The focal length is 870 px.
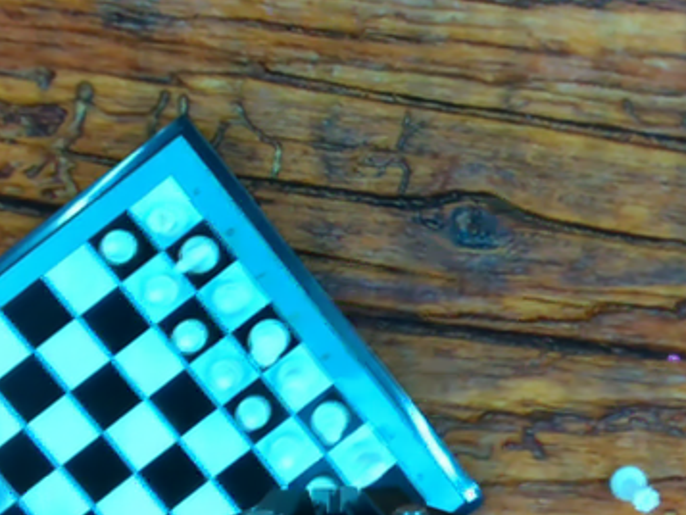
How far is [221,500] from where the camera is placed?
0.375 meters

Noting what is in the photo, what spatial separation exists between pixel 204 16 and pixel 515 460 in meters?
0.240

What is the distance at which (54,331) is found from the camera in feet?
1.200

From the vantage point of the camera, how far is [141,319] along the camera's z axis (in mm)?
366

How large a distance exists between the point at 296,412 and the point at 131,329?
7.9 cm

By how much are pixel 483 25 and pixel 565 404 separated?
17.2 centimetres

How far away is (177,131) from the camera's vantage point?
0.367 meters

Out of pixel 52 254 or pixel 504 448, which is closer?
pixel 52 254

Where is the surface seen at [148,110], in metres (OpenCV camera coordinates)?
(-0.084, -0.063, 0.376)

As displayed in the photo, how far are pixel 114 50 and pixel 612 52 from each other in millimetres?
214

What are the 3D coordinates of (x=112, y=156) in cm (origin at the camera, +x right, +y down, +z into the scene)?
(-10.0, -4.4, 37.7)

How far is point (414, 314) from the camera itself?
38.8 centimetres

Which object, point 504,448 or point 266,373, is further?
point 504,448

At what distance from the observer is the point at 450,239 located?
1.265 feet

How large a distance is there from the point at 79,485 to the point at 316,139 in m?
0.181

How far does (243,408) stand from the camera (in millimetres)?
370

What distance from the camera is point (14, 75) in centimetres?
37.2

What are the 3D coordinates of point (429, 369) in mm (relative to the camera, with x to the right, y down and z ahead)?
(39, 51, 390)

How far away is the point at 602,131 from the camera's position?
0.384 m

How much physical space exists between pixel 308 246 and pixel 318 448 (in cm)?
8.8
